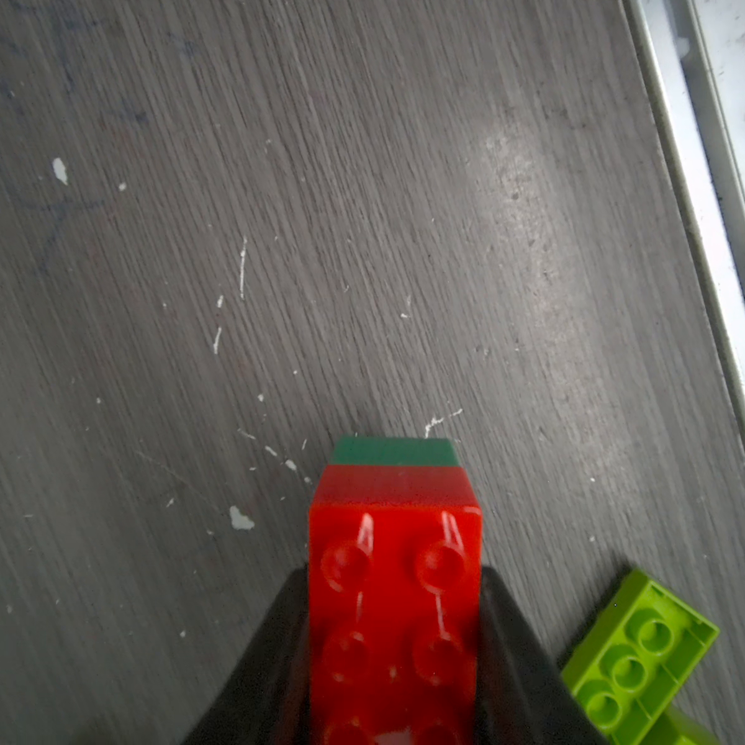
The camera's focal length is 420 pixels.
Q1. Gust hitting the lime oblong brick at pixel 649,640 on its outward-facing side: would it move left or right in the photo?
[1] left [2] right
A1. [1]

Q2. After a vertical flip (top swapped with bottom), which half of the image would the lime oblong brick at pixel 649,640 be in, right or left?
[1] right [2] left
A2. [1]

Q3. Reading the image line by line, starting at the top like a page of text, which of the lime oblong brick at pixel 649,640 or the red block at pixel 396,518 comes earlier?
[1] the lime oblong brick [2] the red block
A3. [2]

